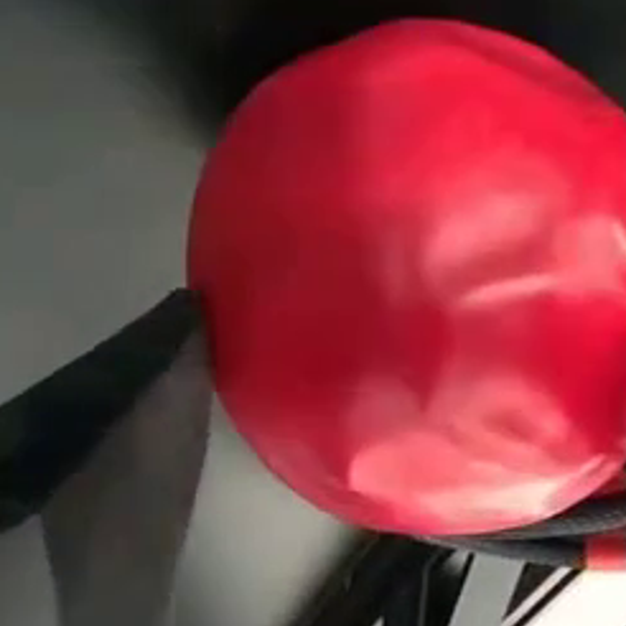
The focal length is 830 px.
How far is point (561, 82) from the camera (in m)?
0.103
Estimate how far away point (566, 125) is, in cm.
9.8
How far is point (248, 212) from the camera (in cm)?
10.1
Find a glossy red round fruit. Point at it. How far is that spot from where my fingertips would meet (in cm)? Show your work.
Where the fingertips would meet: pixel (455, 338), depth ≈ 10.9 cm
Glossy red round fruit: pixel (438, 248), depth ≈ 9.1 cm
Forward = object depth − fingertip depth = 9.1 − 10.9 = -1.8 cm
Right of the fingertips ≈ -0.4 cm
Down from the fingertips ≈ -1.3 cm
Straight-line distance = √(forward² + right² + down²) = √((-1.8)² + (-0.4)² + (-1.3)²) = 2.3 cm
